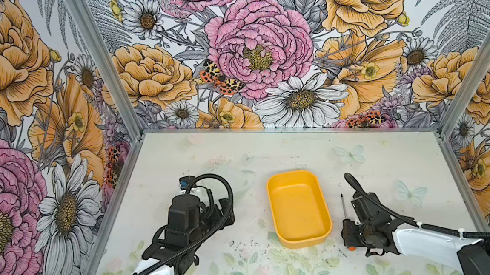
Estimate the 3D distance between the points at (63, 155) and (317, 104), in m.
0.81
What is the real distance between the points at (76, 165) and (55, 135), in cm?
11.8
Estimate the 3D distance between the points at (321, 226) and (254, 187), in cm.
26.0
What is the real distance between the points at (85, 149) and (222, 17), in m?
0.56
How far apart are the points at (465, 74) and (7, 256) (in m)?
1.36
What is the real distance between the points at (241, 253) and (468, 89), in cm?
93.3
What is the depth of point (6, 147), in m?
0.67
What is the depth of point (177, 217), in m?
0.64
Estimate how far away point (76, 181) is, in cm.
90.9
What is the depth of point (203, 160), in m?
1.14
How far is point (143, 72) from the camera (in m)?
1.08
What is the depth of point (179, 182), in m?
0.75
